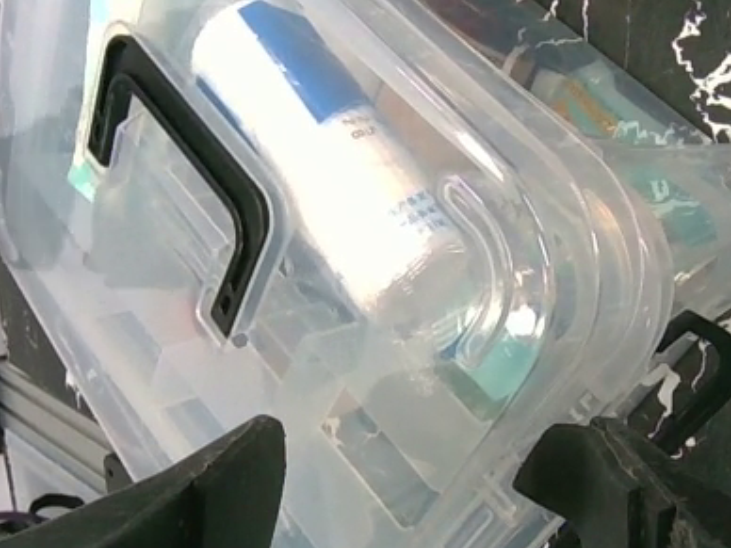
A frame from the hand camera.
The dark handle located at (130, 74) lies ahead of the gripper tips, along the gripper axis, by 92 millimetres.
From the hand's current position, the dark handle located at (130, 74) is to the left.
